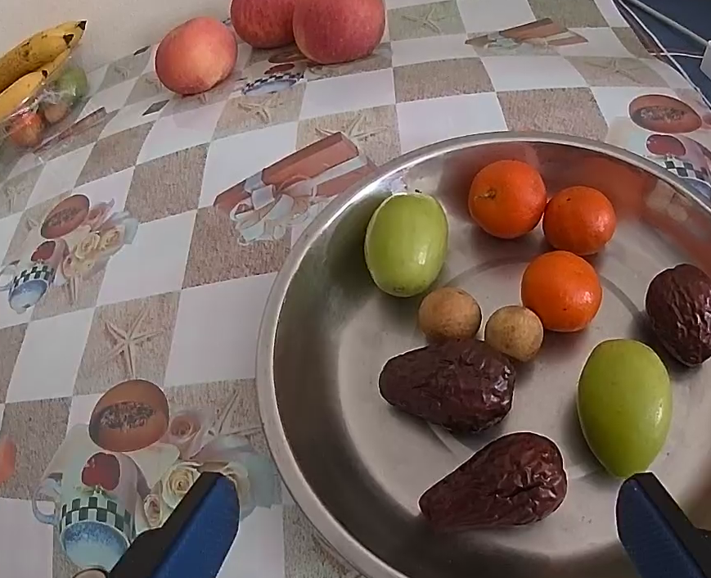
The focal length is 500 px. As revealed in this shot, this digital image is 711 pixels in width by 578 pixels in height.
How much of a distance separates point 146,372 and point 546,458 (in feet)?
0.659

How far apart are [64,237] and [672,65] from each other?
0.497 m

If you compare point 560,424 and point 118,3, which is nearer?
point 560,424

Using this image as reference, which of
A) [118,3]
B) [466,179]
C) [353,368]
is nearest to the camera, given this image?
[353,368]

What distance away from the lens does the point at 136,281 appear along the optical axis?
0.954ft

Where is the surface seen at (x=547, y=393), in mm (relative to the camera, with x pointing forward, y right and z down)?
(200, 82, 44)

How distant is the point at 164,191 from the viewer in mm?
329

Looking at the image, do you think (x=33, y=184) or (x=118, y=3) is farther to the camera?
(x=118, y=3)

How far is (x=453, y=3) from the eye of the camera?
1.359ft

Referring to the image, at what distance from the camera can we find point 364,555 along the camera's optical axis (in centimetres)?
14.8

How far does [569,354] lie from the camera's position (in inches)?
8.20

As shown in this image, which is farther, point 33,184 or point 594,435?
point 33,184

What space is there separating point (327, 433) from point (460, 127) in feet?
0.657

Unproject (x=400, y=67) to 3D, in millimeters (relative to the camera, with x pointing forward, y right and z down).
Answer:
(357, 30, -170)

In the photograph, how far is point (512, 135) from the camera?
0.249 metres

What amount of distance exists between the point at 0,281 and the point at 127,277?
14.7cm

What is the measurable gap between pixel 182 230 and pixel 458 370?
0.671ft

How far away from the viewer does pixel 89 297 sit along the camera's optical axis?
0.294 meters

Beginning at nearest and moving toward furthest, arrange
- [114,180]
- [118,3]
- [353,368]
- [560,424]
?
[560,424]
[353,368]
[114,180]
[118,3]

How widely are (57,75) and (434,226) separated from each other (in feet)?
1.525

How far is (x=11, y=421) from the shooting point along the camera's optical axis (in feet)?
0.829

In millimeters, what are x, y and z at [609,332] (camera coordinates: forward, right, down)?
(209, 116, 19)

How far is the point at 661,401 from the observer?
156mm
